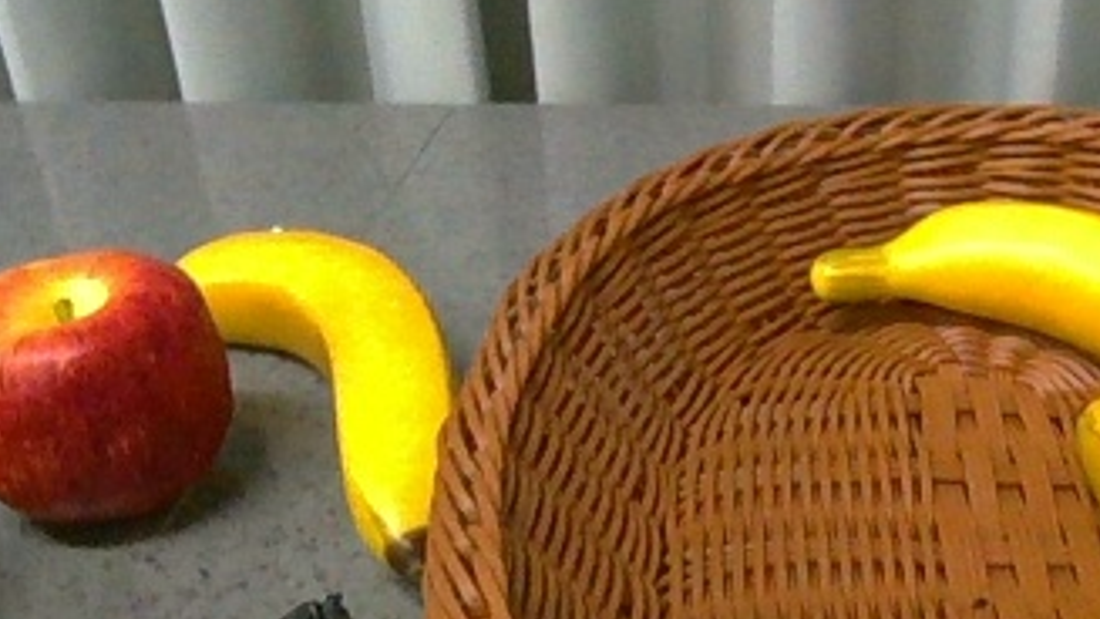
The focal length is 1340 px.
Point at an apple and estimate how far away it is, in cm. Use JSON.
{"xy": [82, 361], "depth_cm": 33.4}
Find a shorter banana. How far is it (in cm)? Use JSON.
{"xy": [314, 294], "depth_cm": 40.7}
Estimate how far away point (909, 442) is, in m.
0.374
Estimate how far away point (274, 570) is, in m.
0.345
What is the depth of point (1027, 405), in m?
0.389
